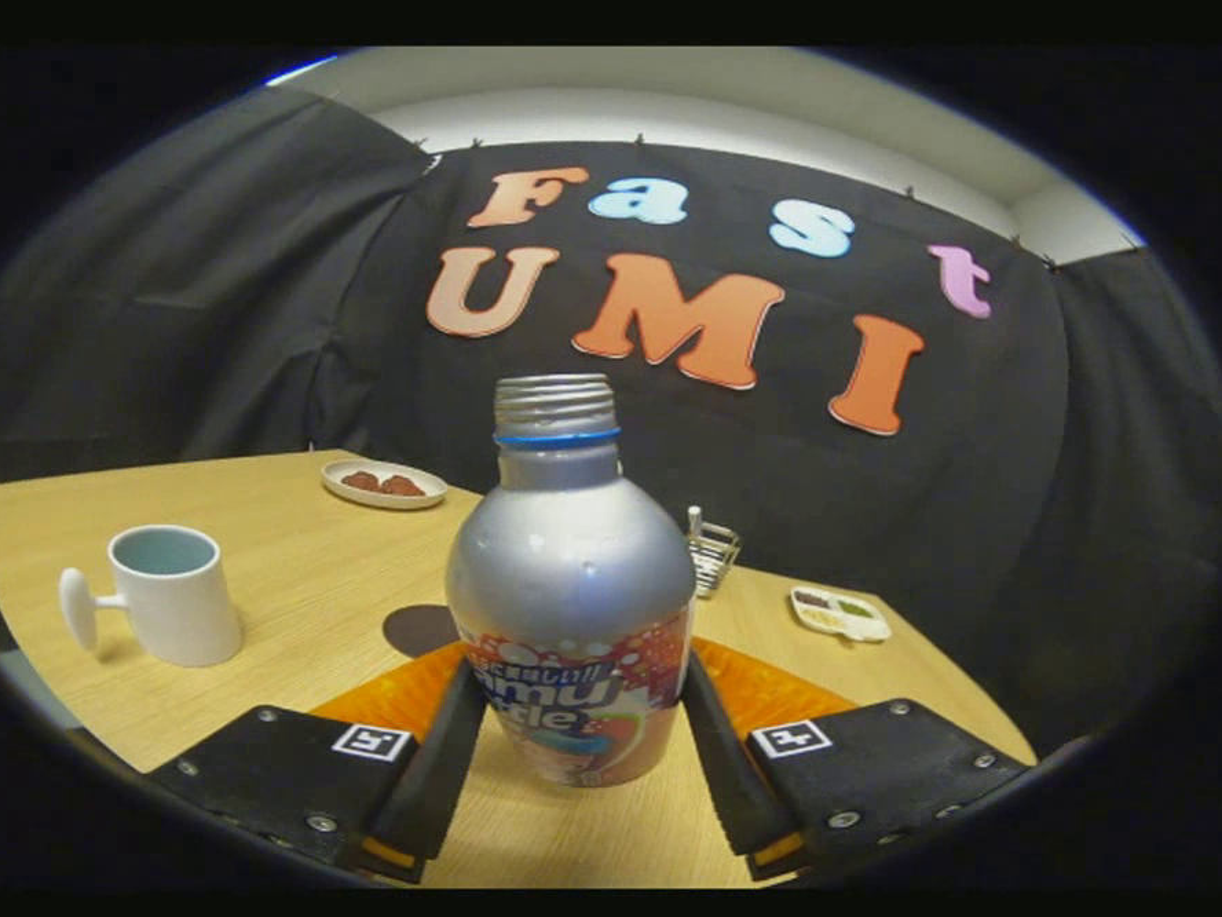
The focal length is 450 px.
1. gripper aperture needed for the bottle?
Approximately 0.060 meters
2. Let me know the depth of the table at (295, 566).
Approximately 0.401 meters
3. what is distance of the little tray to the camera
Approximately 0.605 meters
